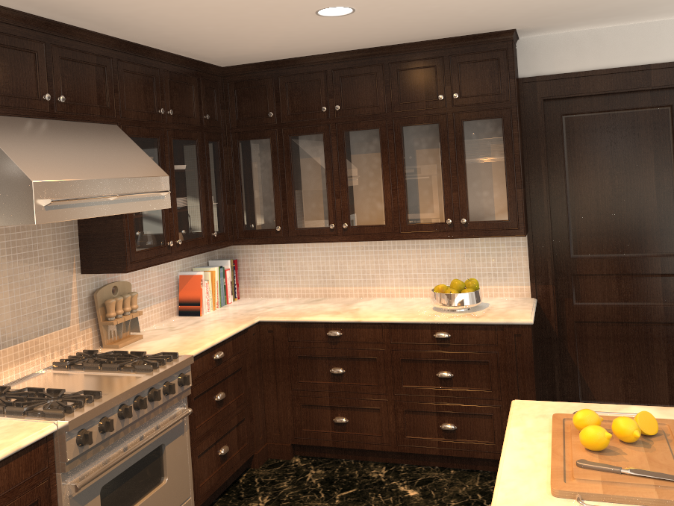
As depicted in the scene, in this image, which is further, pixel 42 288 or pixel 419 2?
pixel 42 288

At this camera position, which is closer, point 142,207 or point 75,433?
point 75,433

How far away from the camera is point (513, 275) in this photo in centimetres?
436

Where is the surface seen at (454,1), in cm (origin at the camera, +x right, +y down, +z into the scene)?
(57, -122, 309)

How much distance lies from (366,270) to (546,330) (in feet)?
4.11

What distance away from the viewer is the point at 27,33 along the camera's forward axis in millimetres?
2833

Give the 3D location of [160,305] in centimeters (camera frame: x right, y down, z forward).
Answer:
(-115, 34, 433)

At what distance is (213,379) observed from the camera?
378 centimetres

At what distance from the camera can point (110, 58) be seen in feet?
11.1

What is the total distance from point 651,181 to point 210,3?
9.53 feet

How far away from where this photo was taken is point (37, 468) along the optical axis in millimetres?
2542

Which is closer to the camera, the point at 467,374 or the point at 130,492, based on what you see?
the point at 130,492

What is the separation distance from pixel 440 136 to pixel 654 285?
163 cm

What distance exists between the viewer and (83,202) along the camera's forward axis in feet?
9.06

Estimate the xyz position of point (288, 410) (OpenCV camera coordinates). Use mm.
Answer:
(-309, 991, 4330)

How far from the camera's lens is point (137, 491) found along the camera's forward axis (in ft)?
10.2

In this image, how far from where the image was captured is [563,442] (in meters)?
2.10

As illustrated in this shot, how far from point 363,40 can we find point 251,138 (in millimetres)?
1085

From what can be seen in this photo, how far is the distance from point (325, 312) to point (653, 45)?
261 cm

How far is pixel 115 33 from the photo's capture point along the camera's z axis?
10.8ft

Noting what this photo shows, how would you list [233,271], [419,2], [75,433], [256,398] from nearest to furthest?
[75,433] → [419,2] → [256,398] → [233,271]

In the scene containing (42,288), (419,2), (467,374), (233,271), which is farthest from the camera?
(233,271)

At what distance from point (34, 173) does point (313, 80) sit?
220 centimetres
